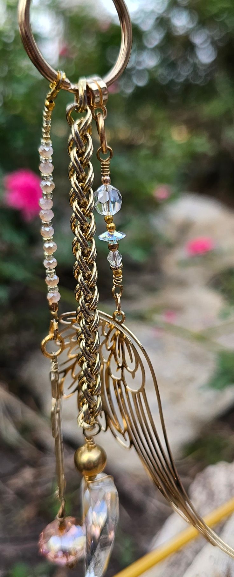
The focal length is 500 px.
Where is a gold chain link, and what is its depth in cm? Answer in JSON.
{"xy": [83, 261], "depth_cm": 10.7}
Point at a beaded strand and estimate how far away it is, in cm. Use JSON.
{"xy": [47, 200], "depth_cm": 11.1}
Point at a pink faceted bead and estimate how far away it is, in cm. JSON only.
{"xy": [63, 542], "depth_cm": 13.1}
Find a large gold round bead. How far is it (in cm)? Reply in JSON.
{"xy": [90, 460], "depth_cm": 11.8}
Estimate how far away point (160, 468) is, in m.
0.123
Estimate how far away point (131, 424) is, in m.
0.126
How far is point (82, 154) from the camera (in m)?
0.104
